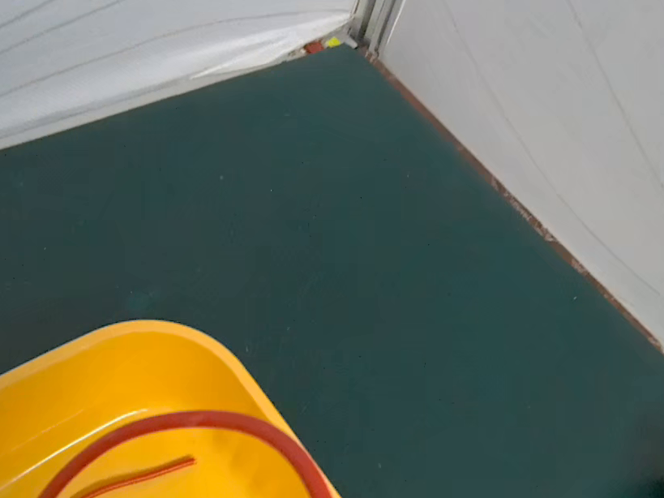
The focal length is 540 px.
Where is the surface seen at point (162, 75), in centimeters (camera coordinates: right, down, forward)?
(-13.6, -12.7, 46.0)

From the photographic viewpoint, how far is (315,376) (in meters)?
0.328

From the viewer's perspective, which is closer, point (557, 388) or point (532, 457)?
point (532, 457)

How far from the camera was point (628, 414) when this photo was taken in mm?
377

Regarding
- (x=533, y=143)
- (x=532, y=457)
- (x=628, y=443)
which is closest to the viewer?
(x=532, y=457)

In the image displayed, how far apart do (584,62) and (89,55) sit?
377 mm

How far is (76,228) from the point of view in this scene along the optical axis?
34.5cm

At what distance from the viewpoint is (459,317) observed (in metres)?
0.387

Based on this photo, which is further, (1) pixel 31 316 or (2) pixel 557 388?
(2) pixel 557 388

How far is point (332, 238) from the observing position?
39.7cm

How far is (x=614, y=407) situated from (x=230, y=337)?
0.274 meters

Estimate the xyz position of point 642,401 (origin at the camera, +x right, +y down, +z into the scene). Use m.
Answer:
(0.228, 0.106, 0.387)

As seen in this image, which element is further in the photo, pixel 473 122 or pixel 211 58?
pixel 473 122

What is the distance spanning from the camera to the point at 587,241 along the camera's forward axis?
0.505 m

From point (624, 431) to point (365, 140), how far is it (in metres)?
0.288

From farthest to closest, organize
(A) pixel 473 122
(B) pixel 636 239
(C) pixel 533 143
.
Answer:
(A) pixel 473 122
(C) pixel 533 143
(B) pixel 636 239

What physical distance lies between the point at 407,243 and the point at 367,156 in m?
0.084

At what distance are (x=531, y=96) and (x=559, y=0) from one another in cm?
7.2

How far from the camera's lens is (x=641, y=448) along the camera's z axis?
0.362 meters

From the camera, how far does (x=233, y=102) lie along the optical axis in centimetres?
45.2

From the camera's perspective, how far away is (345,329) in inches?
13.96

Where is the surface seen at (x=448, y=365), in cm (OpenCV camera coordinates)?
(7.9, 7.5, 35.9)

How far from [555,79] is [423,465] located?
0.330 meters
